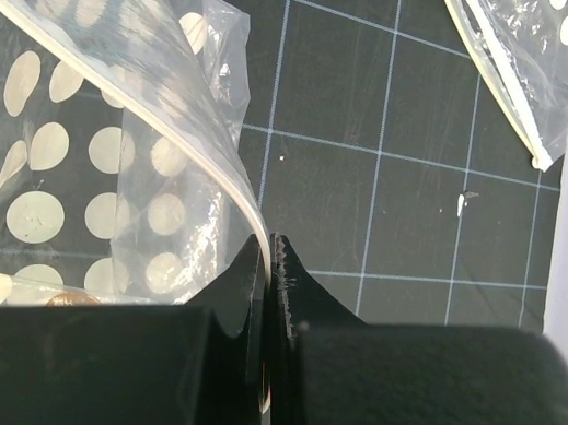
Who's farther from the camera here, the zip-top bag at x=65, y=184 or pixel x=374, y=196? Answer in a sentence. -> Out of the zip-top bag at x=65, y=184 and pixel x=374, y=196, the one further from the camera is pixel x=374, y=196.
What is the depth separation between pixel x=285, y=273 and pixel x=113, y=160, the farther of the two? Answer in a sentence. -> The distance from the camera to pixel x=113, y=160 exceeds that to pixel x=285, y=273 by 7.1in.
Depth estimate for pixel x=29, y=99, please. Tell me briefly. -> The camera sees pixel x=29, y=99 at a depth of 10.4in.
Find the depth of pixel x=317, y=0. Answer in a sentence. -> Relative to the camera, pixel x=317, y=0 sits at a depth of 13.4in.
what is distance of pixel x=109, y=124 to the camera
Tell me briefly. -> Looking through the camera, pixel x=109, y=124 is about 11.1in away.
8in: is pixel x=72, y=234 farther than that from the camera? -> yes
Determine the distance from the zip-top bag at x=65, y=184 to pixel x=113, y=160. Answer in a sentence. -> Measured in 3D, the distance from the zip-top bag at x=65, y=184 to pixel x=113, y=160 is 1.3in.
